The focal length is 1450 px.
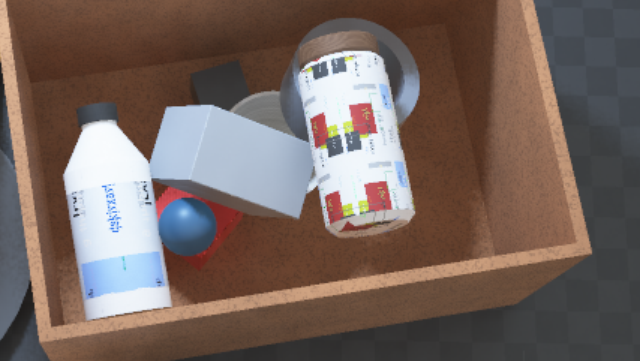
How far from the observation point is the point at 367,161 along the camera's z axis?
3.338ft

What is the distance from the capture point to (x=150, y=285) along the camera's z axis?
1.029 metres

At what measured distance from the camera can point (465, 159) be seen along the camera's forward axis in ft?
4.065

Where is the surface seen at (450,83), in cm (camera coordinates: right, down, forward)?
(11.2, -8.4, 125.4)

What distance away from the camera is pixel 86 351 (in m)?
1.029

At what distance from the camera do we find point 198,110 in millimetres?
1040

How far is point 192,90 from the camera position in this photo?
47.51 inches

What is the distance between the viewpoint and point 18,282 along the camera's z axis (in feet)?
3.788

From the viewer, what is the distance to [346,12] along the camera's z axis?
3.909 feet

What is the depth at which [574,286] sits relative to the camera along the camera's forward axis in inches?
48.25

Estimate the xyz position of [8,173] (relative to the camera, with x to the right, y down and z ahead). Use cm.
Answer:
(-25.6, -0.6, 117.4)

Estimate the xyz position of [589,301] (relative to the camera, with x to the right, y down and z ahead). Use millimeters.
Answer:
(225, 101, 1224)
